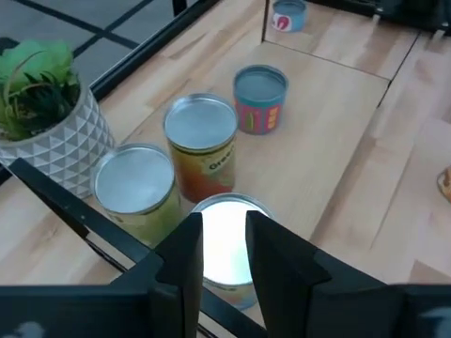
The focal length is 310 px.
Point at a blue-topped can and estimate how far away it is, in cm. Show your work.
Position in the image: (260, 81)
Edge pixels: (261, 65), (261, 133)
Size in pixels = 133 - 65 = 68 px
Real size ~ 8.4 cm
Depth = focal length * real size / size in pixels = 310 * 8.4 / 68 = 38.3 cm
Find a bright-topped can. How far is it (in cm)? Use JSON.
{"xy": [225, 207], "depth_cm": 22.9}
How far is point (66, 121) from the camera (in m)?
0.315
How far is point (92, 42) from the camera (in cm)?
215.0
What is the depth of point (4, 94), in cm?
28.5
